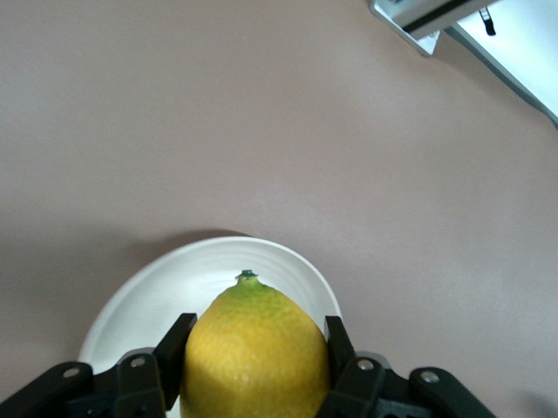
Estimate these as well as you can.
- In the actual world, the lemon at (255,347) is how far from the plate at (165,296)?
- 14.5 cm
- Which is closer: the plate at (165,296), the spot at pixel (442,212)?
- the plate at (165,296)
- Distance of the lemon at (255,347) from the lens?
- 11.2 cm
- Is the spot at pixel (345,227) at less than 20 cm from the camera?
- no
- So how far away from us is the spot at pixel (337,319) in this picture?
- 15.2 cm
